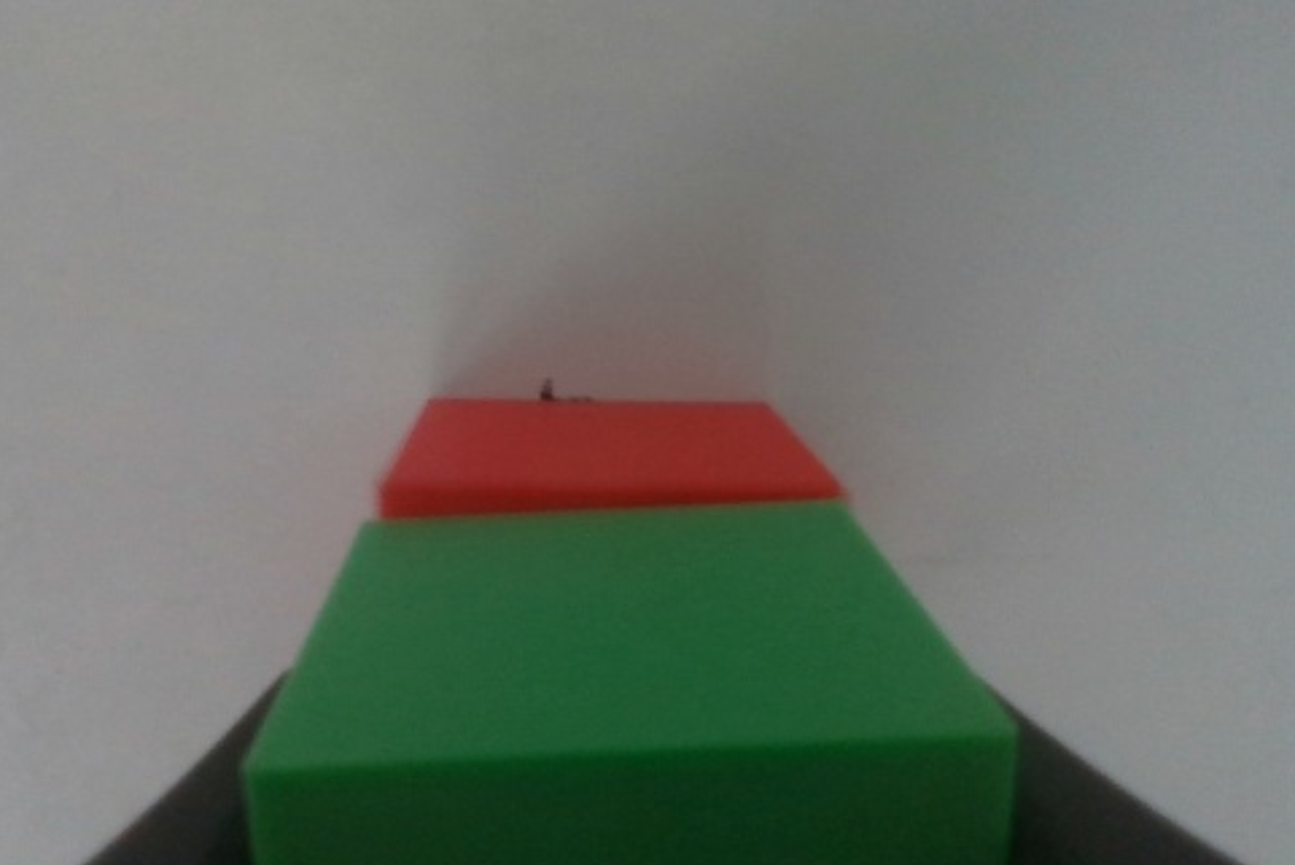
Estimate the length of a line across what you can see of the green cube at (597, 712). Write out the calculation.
Real span ≈ 5.8 cm
Endpoints: (270, 712), (1002, 712)
Span in the image = 1002 - 270 = 732 px
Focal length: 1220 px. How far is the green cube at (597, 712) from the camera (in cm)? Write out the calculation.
Distance from the camera = focal length * real span / span in the image = 1220 * 5.8 / 732 = 9.7 cm
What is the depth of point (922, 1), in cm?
16.9
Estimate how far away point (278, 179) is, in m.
0.16
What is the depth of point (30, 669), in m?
0.17
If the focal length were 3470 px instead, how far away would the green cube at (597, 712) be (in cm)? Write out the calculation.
Distance from the camera = focal length * real span / span in the image = 3470 * 5.8 / 732 = 27.5 cm
